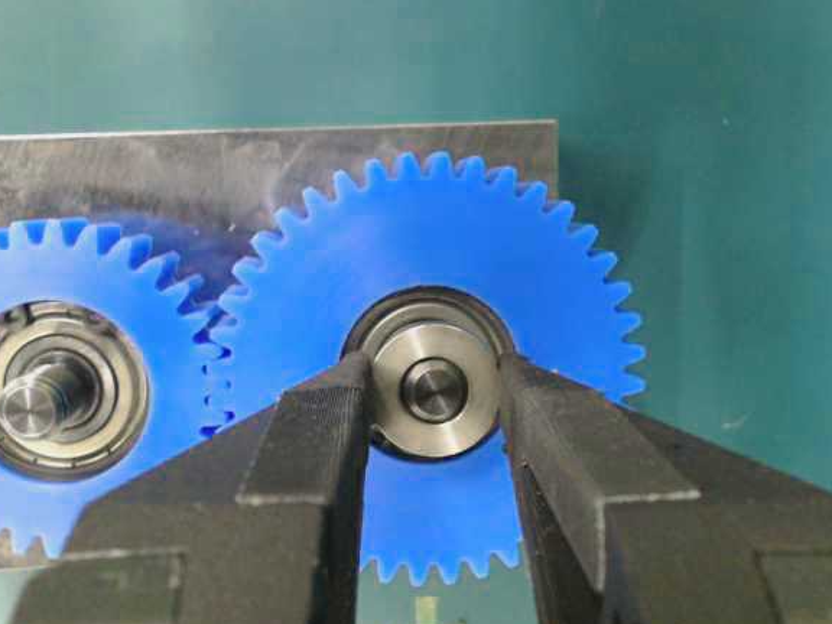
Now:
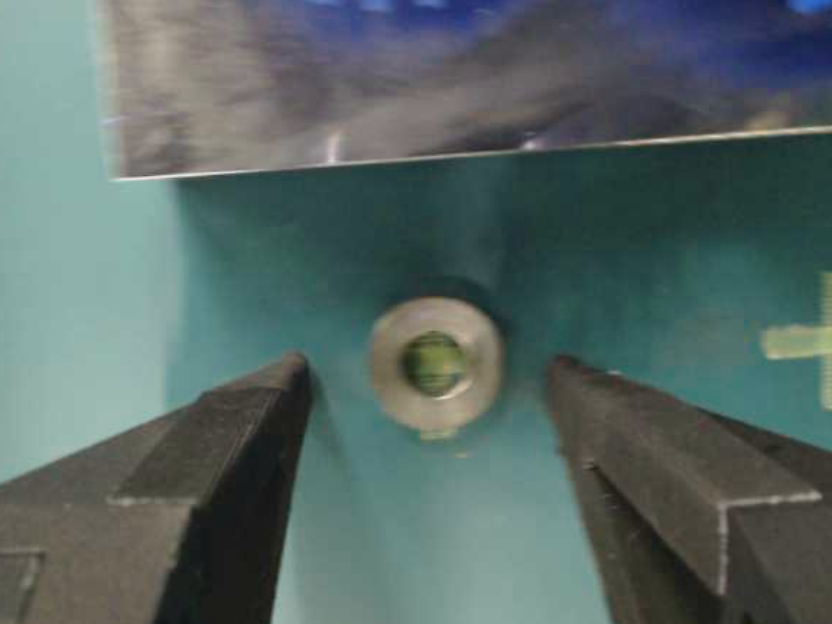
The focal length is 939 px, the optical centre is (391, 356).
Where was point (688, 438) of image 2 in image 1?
on the gripper
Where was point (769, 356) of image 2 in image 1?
out of view
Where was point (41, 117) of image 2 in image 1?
out of view
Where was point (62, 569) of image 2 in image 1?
on the gripper
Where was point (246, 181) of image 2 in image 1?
hidden
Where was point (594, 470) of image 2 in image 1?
on the gripper
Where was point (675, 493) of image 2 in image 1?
on the gripper
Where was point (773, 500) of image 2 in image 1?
on the gripper
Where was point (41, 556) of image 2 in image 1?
on the gripper
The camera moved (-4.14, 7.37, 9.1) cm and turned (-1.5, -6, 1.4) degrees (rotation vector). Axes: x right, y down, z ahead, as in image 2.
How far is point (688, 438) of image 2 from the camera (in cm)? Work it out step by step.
Match in image 1: it moves with the camera, so can't triangulate
Depth by eye ≈ 10.8 cm
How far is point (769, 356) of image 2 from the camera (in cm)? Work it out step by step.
Match in image 1: out of view, so can't triangulate
Depth by eye ≈ 16.7 cm
